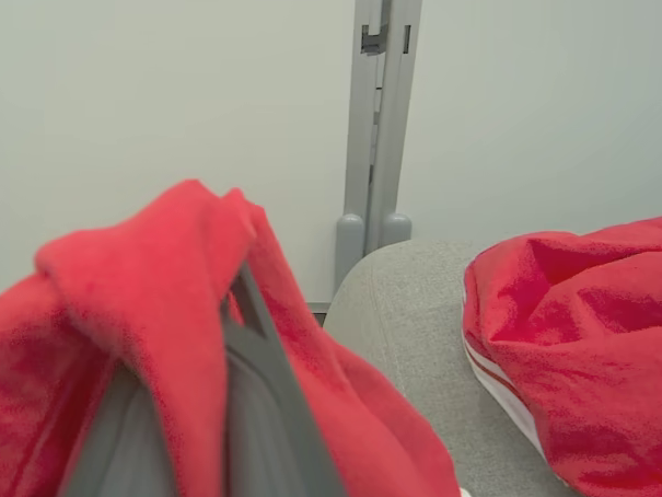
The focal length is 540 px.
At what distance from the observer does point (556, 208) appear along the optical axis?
846 millimetres

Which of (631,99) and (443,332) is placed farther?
(631,99)

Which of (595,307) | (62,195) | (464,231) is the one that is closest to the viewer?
(595,307)

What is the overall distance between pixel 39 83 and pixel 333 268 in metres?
0.519

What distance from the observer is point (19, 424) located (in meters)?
0.072

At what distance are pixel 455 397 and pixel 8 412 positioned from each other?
32.0 cm

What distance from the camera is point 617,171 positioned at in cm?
82.5

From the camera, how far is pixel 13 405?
7.2cm

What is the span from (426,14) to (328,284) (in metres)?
0.408

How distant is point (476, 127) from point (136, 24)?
47.3cm

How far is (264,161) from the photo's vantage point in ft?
2.524

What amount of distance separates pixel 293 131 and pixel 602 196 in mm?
429

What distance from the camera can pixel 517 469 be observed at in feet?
1.030

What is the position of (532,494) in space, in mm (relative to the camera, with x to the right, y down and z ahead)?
(94, 119, 301)

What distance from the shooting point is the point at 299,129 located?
75.3 cm

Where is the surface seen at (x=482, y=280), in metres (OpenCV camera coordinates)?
(0.087, 0.019, 0.358)

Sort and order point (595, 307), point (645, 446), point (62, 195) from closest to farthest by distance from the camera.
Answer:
point (645, 446)
point (595, 307)
point (62, 195)

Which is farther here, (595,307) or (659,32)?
(659,32)

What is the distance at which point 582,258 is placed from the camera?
349 millimetres

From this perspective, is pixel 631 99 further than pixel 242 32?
Yes

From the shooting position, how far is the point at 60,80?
67.3 centimetres

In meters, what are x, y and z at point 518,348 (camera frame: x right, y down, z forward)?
(0.086, 0.047, 0.290)

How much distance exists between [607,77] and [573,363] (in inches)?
23.46
